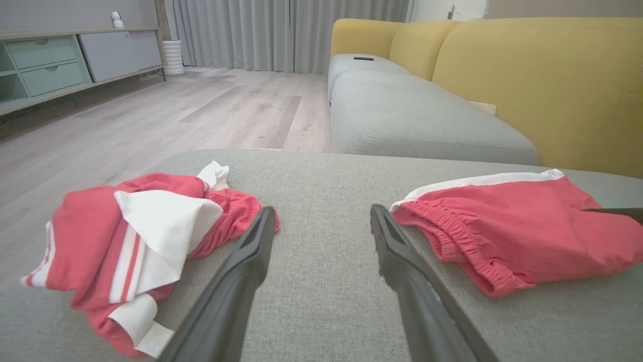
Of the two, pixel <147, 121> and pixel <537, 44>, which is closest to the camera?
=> Closer: pixel <537, 44>
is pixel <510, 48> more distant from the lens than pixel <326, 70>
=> no
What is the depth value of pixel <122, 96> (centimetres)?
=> 208 centimeters, roughly.
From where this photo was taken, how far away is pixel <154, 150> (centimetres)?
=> Close to 125 centimeters.
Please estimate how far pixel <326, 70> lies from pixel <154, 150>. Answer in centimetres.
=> The distance is about 295 centimeters.
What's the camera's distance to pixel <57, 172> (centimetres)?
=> It's 104 centimeters away.
